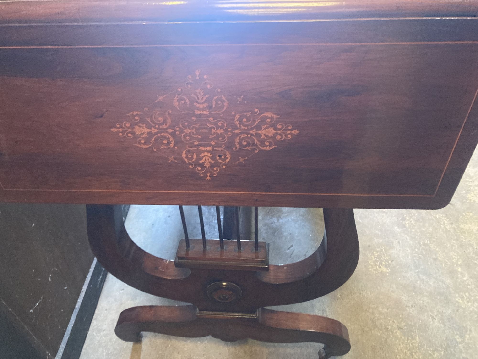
At full length, the curved lyre arm at pixel <249, 282> measures close to 53.5 cm.
The camera sees the black metal rod at pixel <202, 226> at a depth of 92.1 cm.
The curved lyre arm at pixel <249, 282> and the black metal rod at pixel <202, 226> sit about 17.3 cm from each other.
